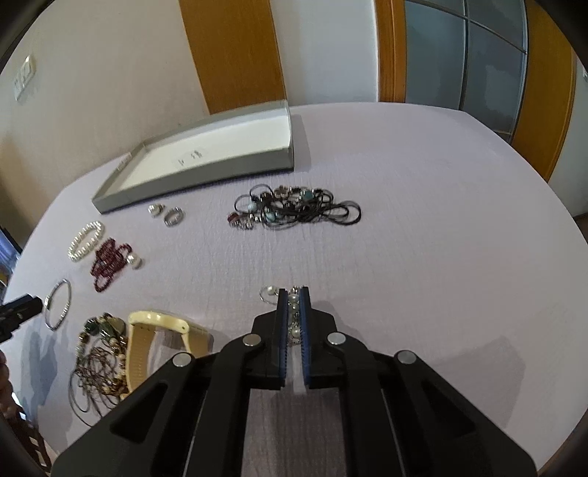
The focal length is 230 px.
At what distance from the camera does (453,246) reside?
14.6cm

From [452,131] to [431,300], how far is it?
32.3 centimetres

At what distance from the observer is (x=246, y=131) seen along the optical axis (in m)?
0.323

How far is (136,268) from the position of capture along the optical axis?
6.84 inches

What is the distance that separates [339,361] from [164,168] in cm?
34.3

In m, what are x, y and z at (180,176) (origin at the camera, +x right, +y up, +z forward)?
(-0.125, 0.069, 0.222)

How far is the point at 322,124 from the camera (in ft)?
1.017

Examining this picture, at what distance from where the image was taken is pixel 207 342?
121 mm

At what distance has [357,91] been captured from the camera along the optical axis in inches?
15.41

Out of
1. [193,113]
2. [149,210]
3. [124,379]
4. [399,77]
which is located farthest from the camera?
[193,113]

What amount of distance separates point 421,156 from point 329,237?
0.563 ft

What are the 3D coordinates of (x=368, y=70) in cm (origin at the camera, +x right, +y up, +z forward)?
(15.3, 34.6, 35.2)

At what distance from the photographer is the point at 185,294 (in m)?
0.151

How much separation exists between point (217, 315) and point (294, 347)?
0.055m

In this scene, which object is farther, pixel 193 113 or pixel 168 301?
pixel 193 113

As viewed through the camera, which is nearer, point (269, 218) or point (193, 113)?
point (269, 218)

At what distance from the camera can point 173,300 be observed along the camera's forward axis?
0.149 meters
